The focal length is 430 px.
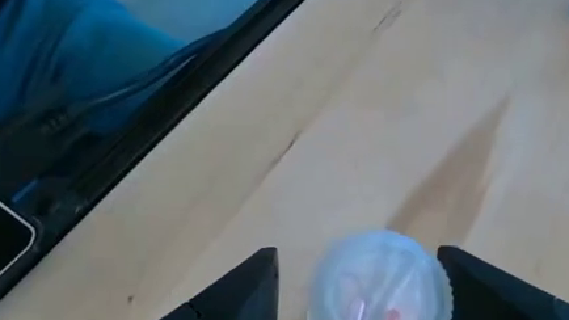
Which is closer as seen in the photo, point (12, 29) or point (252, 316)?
point (252, 316)

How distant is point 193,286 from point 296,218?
4.6 cm

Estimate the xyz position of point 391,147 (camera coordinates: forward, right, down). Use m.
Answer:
(0.186, 0.048, -0.005)

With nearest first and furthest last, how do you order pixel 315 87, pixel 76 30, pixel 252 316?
pixel 252 316
pixel 315 87
pixel 76 30

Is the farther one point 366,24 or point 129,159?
point 366,24

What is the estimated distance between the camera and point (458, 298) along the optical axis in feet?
0.285

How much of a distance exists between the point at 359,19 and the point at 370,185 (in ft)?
0.356

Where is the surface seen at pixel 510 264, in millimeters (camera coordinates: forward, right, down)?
(151, 86, 39)

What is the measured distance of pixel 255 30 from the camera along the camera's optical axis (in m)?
0.234

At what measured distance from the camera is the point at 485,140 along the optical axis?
7.26 inches

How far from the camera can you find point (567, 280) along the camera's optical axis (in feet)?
0.477

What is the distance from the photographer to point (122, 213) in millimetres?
176

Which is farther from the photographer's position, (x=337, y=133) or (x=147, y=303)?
(x=337, y=133)

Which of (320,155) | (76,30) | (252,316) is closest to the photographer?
(252,316)

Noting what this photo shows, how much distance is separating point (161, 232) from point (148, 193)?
2.0 centimetres

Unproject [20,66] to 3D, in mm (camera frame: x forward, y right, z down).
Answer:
(374, -216, -76)

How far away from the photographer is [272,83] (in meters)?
0.213

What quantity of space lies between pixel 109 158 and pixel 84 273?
5.0 cm

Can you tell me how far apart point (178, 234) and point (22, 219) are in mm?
51

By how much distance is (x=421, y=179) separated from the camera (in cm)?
17.5

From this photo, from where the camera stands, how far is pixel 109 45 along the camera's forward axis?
396mm

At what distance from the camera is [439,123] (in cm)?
19.2

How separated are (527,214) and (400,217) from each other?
0.171 feet
